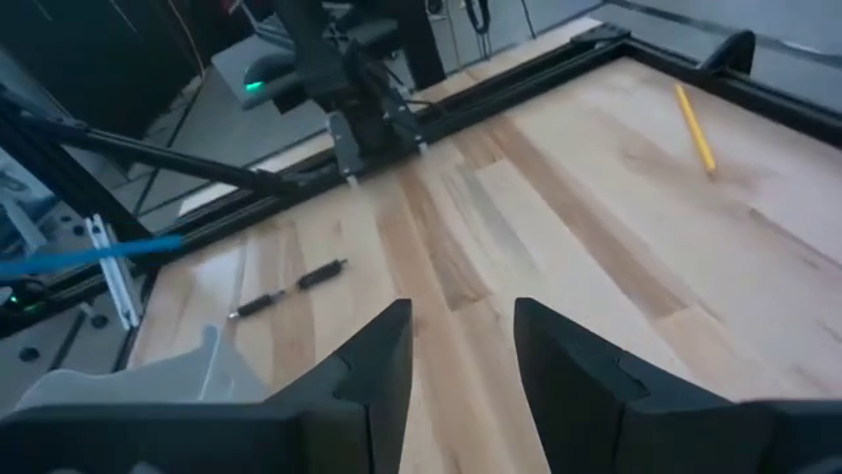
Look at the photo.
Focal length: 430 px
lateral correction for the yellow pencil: right
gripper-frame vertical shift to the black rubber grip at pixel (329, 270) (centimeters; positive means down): 13.8
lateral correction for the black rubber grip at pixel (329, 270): left
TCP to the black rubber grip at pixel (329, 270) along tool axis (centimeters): 32.6
